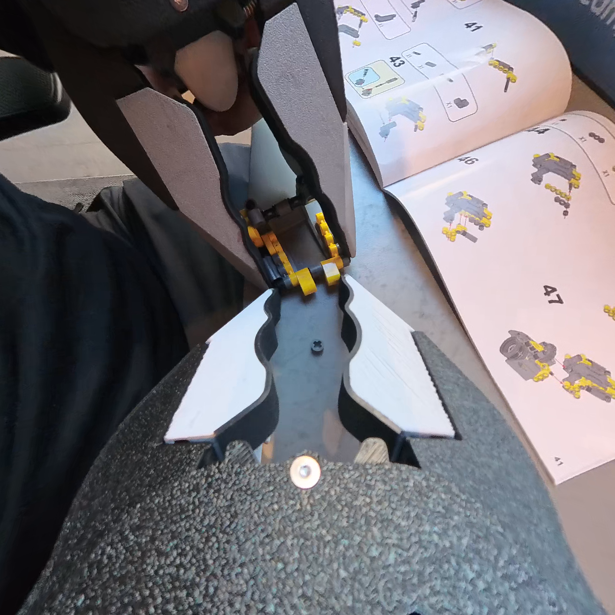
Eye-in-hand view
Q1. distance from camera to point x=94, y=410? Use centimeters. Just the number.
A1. 15.4

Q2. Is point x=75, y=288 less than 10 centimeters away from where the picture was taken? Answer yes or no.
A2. No

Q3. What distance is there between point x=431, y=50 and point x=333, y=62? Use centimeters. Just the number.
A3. 12.7

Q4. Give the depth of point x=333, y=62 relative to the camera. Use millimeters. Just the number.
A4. 101

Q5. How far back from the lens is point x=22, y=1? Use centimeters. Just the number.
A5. 7.9

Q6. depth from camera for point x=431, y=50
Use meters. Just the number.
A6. 0.172

